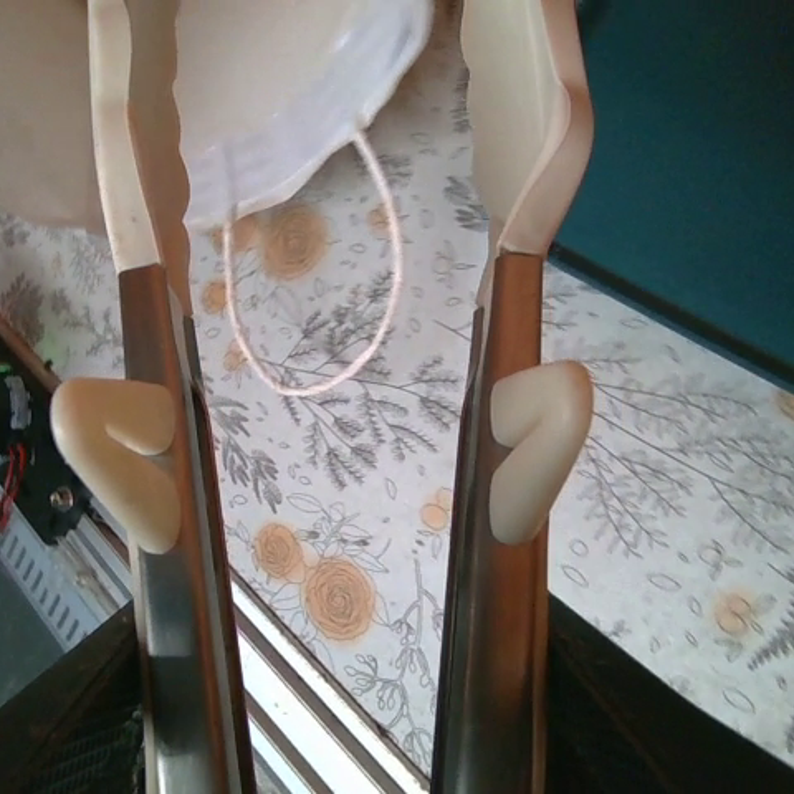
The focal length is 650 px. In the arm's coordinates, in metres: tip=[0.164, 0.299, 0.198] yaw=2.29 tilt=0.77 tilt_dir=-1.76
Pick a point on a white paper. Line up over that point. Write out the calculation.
White paper: pixel (275, 83)
Where the gripper would land: (340, 618)
Error right in the picture ~ -0.119 m
Error up in the picture ~ 0.207 m
Picture right, in the arm's axes = (cos(yaw), sin(yaw)) = (cos(2.29), sin(2.29)) = (-0.659, 0.752)
Picture up, in the arm's axes = (-sin(yaw), cos(yaw)) = (-0.752, -0.659)
Move = error right * picture right + error up * picture up = -0.119 * (-0.659, 0.752) + 0.207 * (-0.752, -0.659) = (-0.077, -0.226) m
Target = tip + move = (0.164, 0.299) + (-0.077, -0.226) = (0.087, 0.073) m
Distance to move = sqrt((-0.077)**2 + (-0.226)**2) = 0.239 m
Lined up before the move (within 0.02 m)? 0.239 >= 0.02, so no
